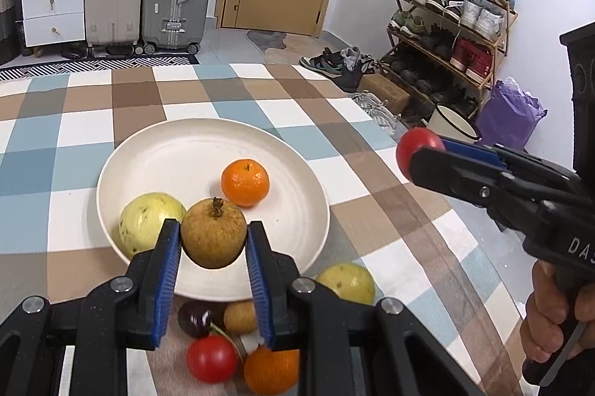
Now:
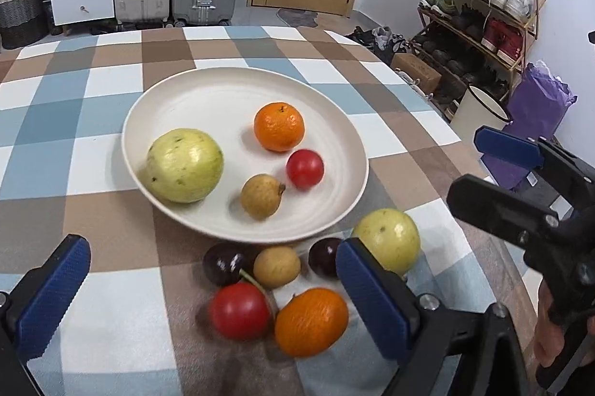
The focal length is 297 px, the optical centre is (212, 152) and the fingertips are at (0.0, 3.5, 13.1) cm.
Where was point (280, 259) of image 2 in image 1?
[247, 310]
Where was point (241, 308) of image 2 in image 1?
[213, 358]
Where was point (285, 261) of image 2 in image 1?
[251, 312]
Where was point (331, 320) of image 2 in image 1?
[291, 368]
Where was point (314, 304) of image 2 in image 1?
[276, 356]
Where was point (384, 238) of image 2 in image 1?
[341, 292]
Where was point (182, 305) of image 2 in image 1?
[161, 352]
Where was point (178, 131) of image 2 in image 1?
[146, 197]
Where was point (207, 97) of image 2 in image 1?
[177, 148]
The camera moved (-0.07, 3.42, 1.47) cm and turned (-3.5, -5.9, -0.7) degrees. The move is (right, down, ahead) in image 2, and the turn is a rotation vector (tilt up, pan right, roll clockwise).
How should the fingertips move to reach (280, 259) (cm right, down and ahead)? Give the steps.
Match in image 1: (247, 310)
Lens distortion: too large to triangulate
Depth by eye ≈ 16.5 cm
Right of the camera ≈ 4.0 cm
Down from the camera ≈ 6.3 cm
Offset = (right, down, depth) − fingertips = (4.0, 6.3, 16.5) − (0.0, 3.5, 13.1) = (4.0, 2.8, 3.4) cm
Between the fingers? no
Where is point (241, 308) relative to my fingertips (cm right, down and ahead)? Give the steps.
Match in image 1: (213, 358)
Lens distortion: too large to triangulate
Depth by eye ≈ 13.9 cm
Right of the camera ≈ 1.5 cm
Down from the camera ≈ 8.2 cm
Offset = (right, down, depth) − fingertips = (1.5, 8.2, 13.9) − (0.0, 3.5, 13.1) = (1.5, 4.7, 0.8) cm
Between the fingers? no
